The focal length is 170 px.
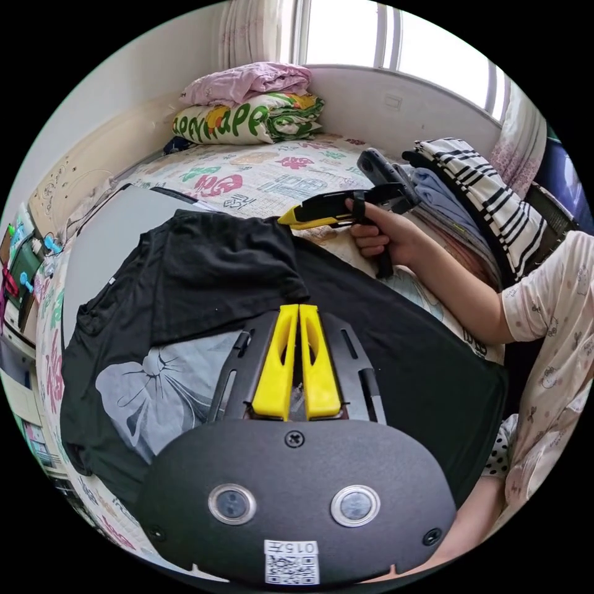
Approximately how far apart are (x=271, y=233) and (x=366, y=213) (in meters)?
0.152

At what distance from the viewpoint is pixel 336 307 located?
0.727 ft

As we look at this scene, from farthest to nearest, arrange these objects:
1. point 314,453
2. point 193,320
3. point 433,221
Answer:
point 433,221 → point 193,320 → point 314,453

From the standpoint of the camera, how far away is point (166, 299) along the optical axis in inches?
8.56

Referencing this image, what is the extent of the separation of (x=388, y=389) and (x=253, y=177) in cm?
61.4

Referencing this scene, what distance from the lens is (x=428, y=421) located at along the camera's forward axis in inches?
5.90

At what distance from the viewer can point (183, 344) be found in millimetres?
192

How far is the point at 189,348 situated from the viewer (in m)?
0.189

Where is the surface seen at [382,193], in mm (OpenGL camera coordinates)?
(130, 169, -221)

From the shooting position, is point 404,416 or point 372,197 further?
point 372,197

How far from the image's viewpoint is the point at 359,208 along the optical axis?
0.221 m

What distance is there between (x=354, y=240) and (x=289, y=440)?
0.319 metres

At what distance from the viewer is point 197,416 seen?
15.2 cm

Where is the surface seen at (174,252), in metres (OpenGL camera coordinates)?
(-0.223, 0.091, -0.259)

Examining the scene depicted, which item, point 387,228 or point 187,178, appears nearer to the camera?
point 387,228

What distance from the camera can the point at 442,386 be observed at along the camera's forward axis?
0.170 m

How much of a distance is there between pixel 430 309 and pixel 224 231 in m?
0.373

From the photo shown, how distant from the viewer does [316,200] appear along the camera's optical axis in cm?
22.8

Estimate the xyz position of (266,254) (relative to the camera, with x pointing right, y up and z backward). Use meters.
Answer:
(-0.047, 0.072, -0.253)

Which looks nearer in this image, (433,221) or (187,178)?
(433,221)

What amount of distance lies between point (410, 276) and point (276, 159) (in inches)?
26.32

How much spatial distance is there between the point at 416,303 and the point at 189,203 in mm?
555

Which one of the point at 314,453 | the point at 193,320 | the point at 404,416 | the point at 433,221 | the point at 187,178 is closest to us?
the point at 314,453
